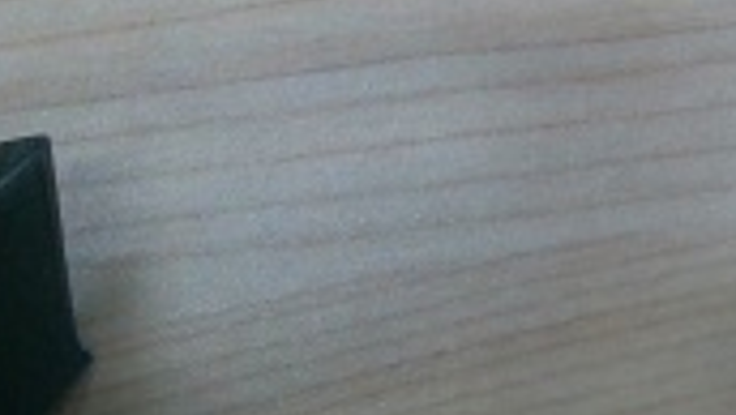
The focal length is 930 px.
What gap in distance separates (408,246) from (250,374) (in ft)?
0.069

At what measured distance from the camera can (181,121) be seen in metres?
0.107

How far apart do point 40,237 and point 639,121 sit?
6.4 centimetres

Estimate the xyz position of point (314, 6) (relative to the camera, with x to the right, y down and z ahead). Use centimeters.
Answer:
(-0.6, -2.4, 11.2)

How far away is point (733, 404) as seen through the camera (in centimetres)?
9.2

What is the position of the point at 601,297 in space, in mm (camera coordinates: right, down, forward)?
(25, 9, 97)

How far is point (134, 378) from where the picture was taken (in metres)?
0.097

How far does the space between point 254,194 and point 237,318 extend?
0.54 inches

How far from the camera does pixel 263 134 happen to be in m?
0.106

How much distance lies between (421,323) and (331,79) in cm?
3.1

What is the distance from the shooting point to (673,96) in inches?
4.11

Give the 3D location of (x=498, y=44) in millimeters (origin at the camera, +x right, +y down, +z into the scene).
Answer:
(16, -19, 108)

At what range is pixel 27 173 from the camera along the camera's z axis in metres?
0.080

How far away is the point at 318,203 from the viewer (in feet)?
0.336

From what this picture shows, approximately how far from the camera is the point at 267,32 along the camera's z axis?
11.1cm

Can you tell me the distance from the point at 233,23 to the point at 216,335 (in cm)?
3.8

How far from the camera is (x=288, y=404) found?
0.312ft

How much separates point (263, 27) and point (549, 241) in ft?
0.139
